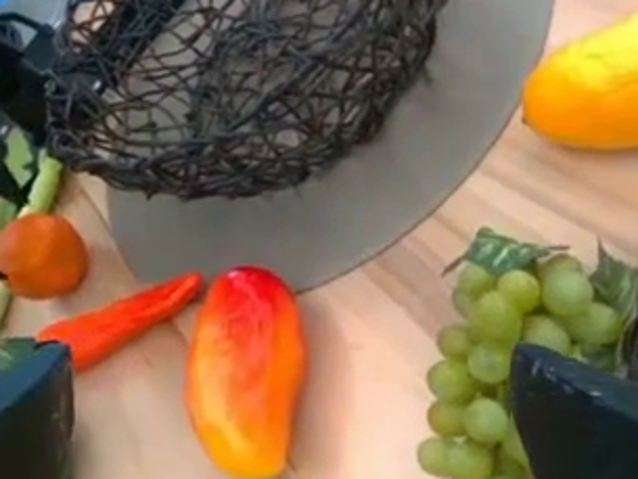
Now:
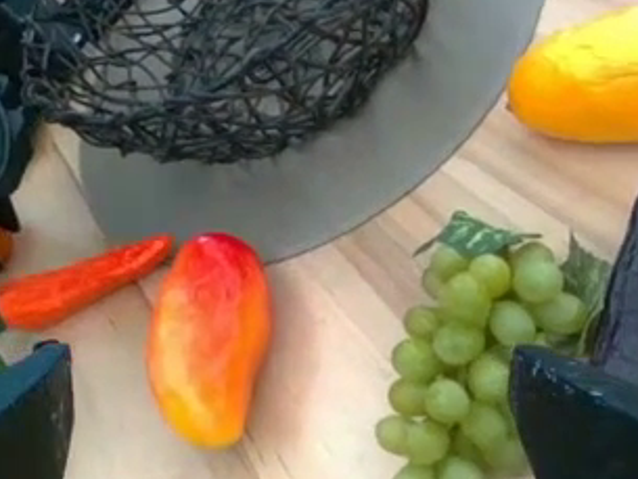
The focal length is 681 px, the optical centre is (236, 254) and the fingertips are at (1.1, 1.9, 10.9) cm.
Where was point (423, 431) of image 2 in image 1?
[464, 452]
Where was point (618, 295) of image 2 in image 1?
out of view
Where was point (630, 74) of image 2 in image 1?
out of view
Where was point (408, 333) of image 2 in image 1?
[443, 354]
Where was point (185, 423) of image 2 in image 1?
[227, 457]
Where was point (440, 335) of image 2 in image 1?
[474, 354]
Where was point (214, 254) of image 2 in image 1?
[244, 287]
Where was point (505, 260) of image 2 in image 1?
[533, 274]
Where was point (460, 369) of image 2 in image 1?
[497, 388]
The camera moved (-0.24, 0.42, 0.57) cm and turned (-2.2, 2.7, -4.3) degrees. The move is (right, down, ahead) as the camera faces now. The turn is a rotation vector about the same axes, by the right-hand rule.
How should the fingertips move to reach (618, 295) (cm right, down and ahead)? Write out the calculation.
Match in image 1: out of view, so can't triangulate
Depth ≈ 27.1 cm
Right of the camera = (x − centre x) × depth ÷ focal length = (618 − 236) × 27.1 ÷ 681 = 15.2 cm
Down from the camera = (y − centre y) × depth ÷ focal length = (295 − 254) × 27.1 ÷ 681 = 1.6 cm
From the fingertips = (right, down, depth) − fingertips = (15.2, 1.6, 27.1) − (1.1, 1.9, 10.9) = (14.1, -0.3, 16.2) cm
Would the fingertips close on that exact spot? no
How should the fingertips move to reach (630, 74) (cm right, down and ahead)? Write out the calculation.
Match in image 1: out of view, so can't triangulate
Depth ≈ 28.6 cm
Right of the camera ≈ 16.7 cm
Down from the camera ≈ -7.7 cm
From the fingertips = (right, down, depth) − fingertips = (16.7, -7.7, 28.6) − (1.1, 1.9, 10.9) = (15.6, -9.6, 17.7) cm
Would the fingertips close on that exact spot? no
